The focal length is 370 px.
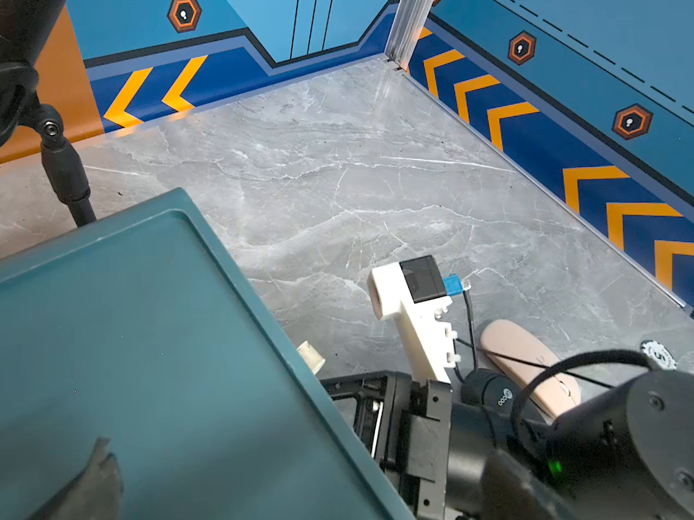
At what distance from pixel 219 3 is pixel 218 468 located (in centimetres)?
54.7

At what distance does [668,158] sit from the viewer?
0.57 m

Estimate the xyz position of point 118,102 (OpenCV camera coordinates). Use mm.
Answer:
(-311, -200, 469)

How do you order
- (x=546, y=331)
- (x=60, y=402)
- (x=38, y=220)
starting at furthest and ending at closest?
(x=546, y=331), (x=38, y=220), (x=60, y=402)

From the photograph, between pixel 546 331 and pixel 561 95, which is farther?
pixel 561 95

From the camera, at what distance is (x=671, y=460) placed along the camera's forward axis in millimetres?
153

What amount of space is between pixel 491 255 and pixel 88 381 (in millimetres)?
485

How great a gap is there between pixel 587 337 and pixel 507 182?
24.3 centimetres

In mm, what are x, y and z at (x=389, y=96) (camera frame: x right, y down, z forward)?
(69, -271, 669)

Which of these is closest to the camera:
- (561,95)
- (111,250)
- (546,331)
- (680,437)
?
(111,250)

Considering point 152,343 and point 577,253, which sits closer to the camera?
point 152,343

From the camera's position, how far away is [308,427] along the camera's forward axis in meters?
0.12

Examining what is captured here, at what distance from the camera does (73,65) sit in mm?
400

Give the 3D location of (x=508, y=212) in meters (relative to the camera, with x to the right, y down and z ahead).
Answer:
(0.230, -0.065, 0.572)

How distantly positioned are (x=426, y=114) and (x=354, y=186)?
238 mm

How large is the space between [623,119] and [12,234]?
80.3cm

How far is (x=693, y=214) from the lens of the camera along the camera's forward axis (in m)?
0.58

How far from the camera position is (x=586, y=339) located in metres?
0.47

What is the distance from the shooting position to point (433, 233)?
0.51 metres

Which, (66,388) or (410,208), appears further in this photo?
(410,208)

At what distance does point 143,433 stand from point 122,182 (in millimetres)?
404

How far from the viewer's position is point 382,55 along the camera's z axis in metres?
0.78

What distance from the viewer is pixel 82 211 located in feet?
0.92
